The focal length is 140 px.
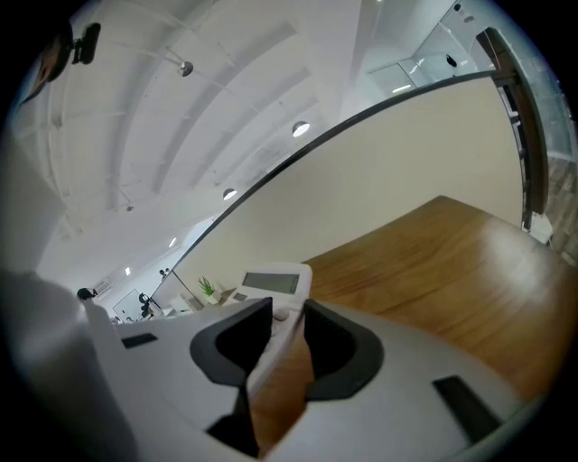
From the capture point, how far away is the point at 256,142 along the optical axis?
3881mm

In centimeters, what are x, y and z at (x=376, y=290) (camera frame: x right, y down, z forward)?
(13.8, 9.6, 18.8)

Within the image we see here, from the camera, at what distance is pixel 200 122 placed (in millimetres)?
2250

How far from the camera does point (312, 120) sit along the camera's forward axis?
363.4 cm

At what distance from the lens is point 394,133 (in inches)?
8.80

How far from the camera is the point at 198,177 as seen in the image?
3.989 metres

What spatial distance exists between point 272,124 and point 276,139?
584mm

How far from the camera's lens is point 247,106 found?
248.7cm

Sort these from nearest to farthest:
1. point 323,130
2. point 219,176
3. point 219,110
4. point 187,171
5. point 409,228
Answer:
point 409,228, point 219,110, point 187,171, point 323,130, point 219,176

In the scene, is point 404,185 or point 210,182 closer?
point 404,185

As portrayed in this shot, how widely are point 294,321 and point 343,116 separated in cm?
435.1

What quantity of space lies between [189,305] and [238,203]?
2.460ft

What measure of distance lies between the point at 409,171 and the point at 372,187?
10.3cm

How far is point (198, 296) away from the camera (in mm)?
709

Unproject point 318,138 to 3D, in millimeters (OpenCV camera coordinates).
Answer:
(65, -213, 277)

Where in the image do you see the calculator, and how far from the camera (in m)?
(271, 281), 0.127 m

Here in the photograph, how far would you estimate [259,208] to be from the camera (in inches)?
14.74

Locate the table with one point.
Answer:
(452, 261)

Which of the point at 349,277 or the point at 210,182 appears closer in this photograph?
the point at 349,277
